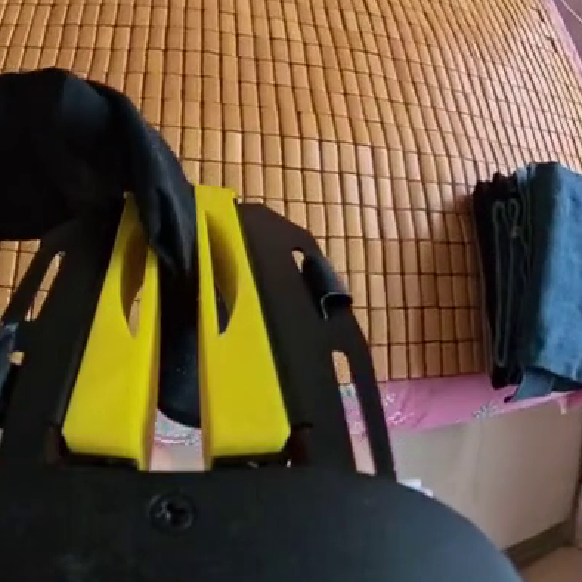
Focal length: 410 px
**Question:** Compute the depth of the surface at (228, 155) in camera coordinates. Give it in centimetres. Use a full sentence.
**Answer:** The surface at (228, 155) has a depth from the camera of 46.5 cm.

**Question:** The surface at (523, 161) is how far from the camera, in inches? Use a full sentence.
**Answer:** The depth of the surface at (523, 161) is 24.8 in.

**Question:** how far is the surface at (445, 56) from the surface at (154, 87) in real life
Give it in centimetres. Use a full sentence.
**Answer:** Between the surface at (154, 87) and the surface at (445, 56), the distance is 48.5 cm.

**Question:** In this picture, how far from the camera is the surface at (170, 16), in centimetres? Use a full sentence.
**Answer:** The camera is separated from the surface at (170, 16) by 46.9 cm.

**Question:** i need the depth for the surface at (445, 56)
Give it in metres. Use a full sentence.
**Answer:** The camera sees the surface at (445, 56) at a depth of 0.611 m.

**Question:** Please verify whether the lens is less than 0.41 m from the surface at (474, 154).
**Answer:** nope

